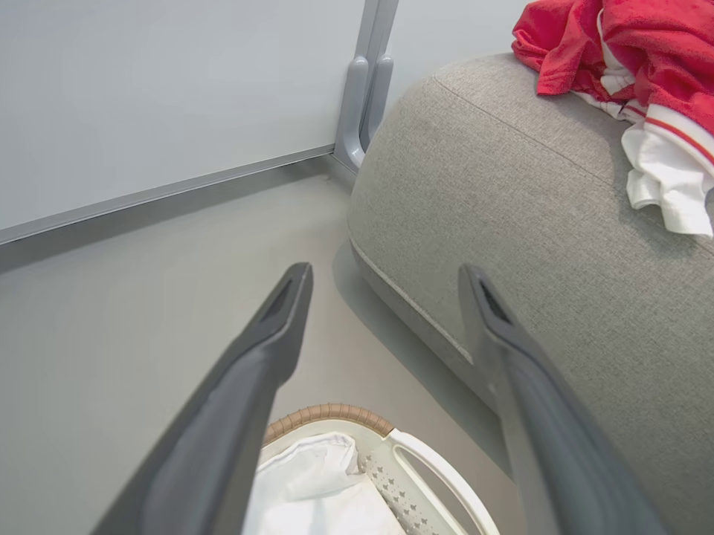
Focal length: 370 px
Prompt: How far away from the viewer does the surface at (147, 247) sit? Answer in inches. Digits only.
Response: 20.5

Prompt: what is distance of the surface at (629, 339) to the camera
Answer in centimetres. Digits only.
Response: 25.3

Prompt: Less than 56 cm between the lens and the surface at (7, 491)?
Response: yes

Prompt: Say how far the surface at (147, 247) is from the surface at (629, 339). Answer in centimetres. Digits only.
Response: 57.0

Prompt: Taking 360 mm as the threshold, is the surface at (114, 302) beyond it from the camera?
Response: yes

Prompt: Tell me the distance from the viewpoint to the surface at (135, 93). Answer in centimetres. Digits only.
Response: 40.4

